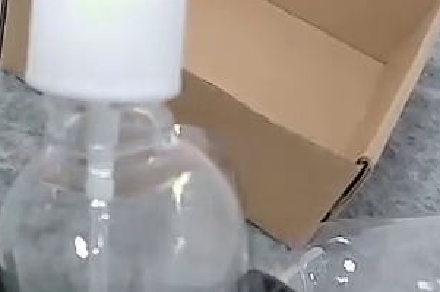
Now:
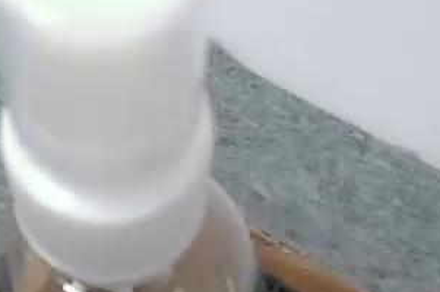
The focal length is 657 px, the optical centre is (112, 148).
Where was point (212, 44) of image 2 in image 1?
out of view
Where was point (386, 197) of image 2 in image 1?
out of view
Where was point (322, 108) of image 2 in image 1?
out of view
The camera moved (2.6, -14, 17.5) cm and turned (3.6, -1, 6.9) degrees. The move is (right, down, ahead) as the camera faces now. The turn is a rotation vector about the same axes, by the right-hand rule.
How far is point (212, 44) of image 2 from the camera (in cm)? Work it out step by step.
Match in image 1: out of view, so can't triangulate
Depth ~ 31.4 cm
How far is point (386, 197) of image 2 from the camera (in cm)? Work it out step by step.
Match in image 1: out of view, so can't triangulate
Depth ~ 25.5 cm
